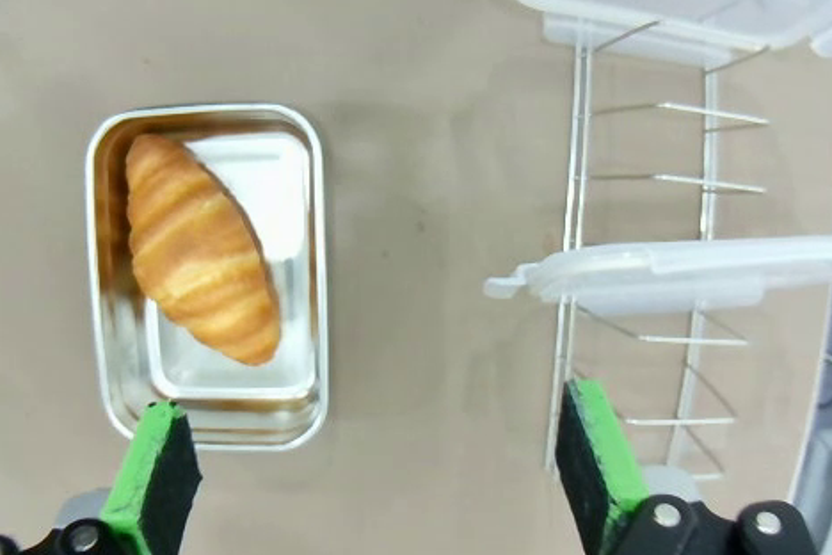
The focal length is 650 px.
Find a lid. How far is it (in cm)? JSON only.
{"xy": [722, 273], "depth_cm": 23.0}
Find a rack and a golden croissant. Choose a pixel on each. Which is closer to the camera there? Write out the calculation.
Rack: pixel (706, 331), depth ≈ 38.5 cm
Golden croissant: pixel (196, 251), depth ≈ 33.6 cm
Comparison: 33.6 < 38.5
Closer to the camera: golden croissant
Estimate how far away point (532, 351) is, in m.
0.390
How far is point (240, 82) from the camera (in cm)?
37.0
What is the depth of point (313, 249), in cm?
38.0
